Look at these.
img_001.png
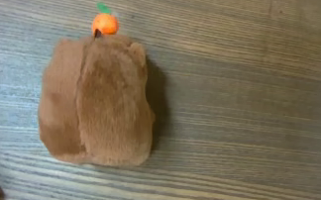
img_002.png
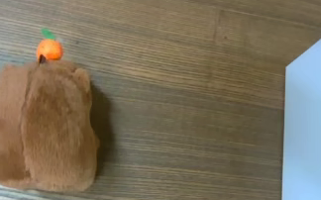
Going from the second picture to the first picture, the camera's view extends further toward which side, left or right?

Left.

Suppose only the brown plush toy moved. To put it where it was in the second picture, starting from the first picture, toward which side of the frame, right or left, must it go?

Left.

